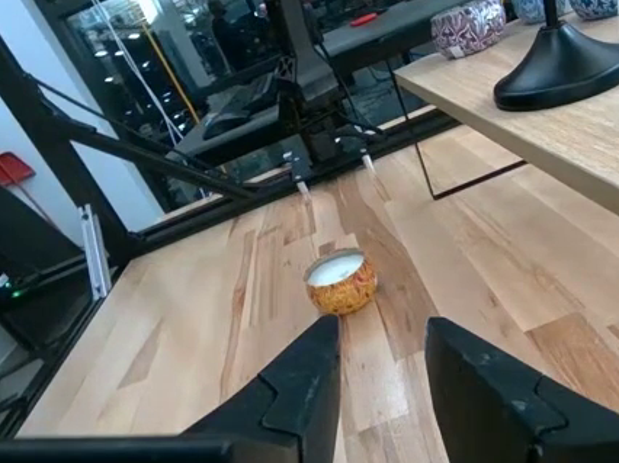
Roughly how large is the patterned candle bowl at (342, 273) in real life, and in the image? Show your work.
True size ≈ 6.0 cm
Edges: (310, 298), (372, 267)
Size in pixels = √((372 - 310)² + (298 - 267)²) = 69 px
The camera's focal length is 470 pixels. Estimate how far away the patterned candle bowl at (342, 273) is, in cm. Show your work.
Depth = focal length · true size / size in pixels = 470 · 6.0 / 69 = 40.9 cm
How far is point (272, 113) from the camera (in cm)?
107.3
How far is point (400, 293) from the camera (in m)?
0.407
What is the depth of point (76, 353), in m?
0.547
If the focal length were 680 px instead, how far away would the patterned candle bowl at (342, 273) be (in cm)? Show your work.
Depth = focal length · true size / size in pixels = 680 · 6.0 / 69 = 59.1 cm
